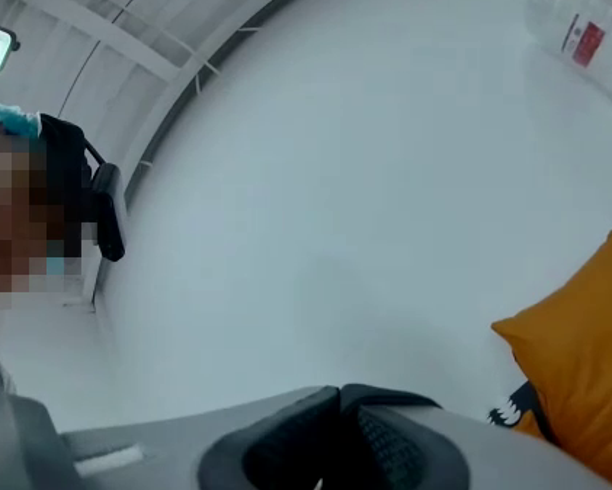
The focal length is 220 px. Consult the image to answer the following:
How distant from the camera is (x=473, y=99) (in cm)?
51.7

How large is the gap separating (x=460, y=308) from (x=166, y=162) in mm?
1721

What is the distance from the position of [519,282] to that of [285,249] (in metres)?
0.69

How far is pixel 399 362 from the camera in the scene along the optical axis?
492 mm

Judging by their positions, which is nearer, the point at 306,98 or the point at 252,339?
the point at 252,339

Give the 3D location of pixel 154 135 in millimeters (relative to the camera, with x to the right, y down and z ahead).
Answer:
(-1071, -785, 1383)

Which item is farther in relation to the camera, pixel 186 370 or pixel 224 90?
pixel 224 90

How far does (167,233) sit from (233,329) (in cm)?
70.9

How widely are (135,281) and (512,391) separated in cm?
192.8

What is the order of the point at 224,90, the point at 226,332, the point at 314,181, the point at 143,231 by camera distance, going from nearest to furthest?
the point at 314,181 < the point at 226,332 < the point at 224,90 < the point at 143,231

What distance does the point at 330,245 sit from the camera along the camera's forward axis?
2.158ft

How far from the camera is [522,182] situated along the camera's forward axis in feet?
1.37

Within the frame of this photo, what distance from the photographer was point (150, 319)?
113.7 centimetres

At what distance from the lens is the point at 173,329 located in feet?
3.26

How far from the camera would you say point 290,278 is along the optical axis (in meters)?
0.71

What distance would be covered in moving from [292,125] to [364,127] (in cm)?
29.4

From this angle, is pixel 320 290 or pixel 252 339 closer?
pixel 320 290

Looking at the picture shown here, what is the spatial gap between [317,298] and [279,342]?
0.672 ft

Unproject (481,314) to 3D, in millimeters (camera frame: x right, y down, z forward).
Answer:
(430, 161, 415)

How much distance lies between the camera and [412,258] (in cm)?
53.4

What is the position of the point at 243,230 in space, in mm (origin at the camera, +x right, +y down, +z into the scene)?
(-239, -58, 847)

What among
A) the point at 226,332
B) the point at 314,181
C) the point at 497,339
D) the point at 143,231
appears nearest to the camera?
the point at 497,339

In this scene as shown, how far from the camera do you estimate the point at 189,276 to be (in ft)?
3.20
